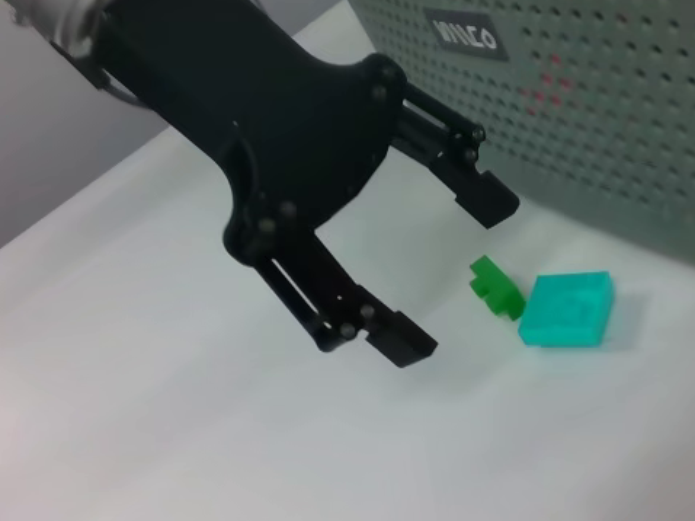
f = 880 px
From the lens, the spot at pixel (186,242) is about 0.585 m away.
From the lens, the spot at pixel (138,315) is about 0.547 m away.
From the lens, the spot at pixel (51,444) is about 0.490 m away.
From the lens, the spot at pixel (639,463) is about 0.300 m away.
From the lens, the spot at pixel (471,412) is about 0.353 m away.
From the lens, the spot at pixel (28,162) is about 0.850 m away.
